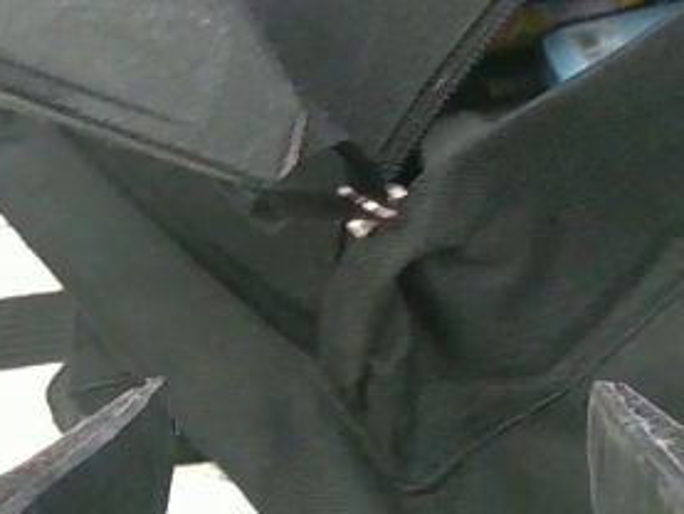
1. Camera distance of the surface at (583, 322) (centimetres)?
23.2 cm
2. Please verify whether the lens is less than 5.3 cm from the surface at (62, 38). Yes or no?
no
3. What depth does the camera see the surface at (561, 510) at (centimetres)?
22.4 cm
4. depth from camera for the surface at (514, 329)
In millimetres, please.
227 mm
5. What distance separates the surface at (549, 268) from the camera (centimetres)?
22.3 cm
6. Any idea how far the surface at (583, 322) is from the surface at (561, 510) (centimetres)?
4.5 cm
